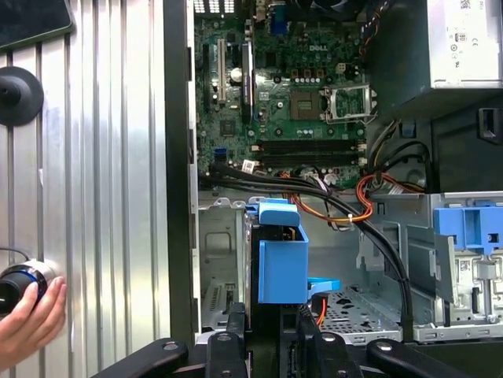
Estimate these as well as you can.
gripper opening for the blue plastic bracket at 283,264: 0.7 in
